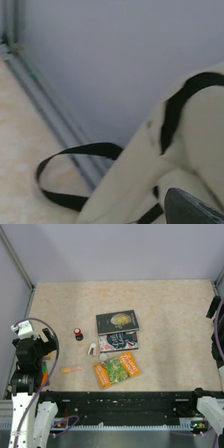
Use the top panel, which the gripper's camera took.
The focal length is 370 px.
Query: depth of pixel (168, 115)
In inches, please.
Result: Roughly 12.3 inches
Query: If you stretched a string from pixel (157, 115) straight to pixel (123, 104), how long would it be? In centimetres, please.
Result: Roughly 16.0 centimetres
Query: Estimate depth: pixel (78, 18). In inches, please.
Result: Roughly 20.2 inches
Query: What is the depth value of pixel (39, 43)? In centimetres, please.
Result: Roughly 64.6 centimetres
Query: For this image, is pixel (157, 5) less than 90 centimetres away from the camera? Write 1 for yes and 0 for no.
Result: 1
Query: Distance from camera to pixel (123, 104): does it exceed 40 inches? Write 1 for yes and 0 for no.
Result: 0
